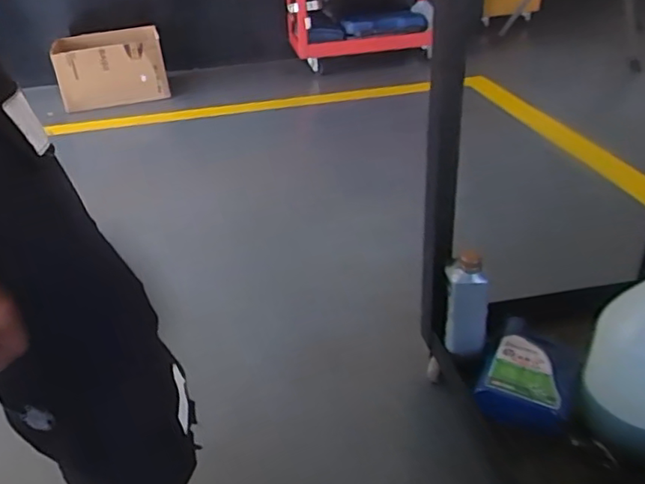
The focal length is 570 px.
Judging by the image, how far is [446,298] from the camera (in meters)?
0.960

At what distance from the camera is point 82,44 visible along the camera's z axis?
2234 mm

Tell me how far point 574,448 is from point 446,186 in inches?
16.56

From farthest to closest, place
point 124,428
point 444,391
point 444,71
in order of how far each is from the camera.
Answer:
1. point 444,391
2. point 444,71
3. point 124,428

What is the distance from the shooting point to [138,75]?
225.2 centimetres

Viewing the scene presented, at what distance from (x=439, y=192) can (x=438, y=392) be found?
38.7cm

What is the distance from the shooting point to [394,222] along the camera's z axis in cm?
196.3

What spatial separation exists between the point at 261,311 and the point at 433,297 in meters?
1.437

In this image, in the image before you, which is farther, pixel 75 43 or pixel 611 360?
pixel 75 43

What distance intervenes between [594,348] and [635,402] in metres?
0.110

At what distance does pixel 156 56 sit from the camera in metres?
2.268

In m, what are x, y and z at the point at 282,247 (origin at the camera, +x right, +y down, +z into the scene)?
(-0.174, 0.023, 2.400)

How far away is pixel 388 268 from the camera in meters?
1.994

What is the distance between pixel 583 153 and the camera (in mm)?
2069

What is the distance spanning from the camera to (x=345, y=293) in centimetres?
209.5

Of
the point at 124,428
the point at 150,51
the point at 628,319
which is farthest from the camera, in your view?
the point at 150,51

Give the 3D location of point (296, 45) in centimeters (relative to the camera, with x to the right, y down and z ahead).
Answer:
(-11.6, -85.3, 245.6)

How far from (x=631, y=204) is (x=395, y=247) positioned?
2.292ft

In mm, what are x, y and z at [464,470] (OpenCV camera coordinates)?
(229, 373, 951)

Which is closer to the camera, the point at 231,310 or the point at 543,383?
the point at 543,383

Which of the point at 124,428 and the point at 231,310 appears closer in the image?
the point at 124,428

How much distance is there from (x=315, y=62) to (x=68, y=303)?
7.307ft

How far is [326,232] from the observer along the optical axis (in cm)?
225.7
